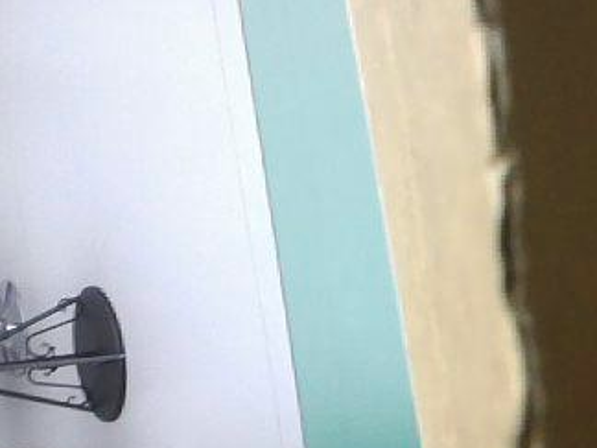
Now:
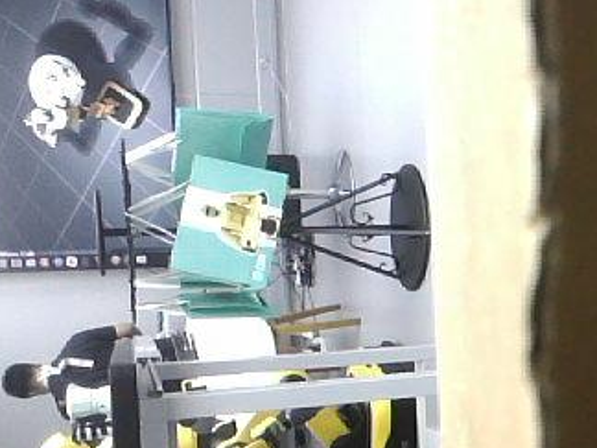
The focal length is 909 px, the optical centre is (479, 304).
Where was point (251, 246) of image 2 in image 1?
out of view
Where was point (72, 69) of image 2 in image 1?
out of view
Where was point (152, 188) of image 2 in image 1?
out of view
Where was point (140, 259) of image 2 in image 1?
out of view
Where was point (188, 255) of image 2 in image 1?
out of view
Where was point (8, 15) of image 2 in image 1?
out of view
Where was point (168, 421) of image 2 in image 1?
out of view
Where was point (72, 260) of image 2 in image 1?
out of view
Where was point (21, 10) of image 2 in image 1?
out of view
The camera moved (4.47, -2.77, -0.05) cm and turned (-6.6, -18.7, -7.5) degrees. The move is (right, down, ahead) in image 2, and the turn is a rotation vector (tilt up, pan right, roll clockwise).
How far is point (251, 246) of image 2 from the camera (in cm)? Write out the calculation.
Same point in image 1: out of view, so can't triangulate
Estimated depth ≈ 282.6 cm
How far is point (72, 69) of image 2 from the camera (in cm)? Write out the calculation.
Same point in image 1: out of view, so can't triangulate
Estimated depth ≈ 467.5 cm
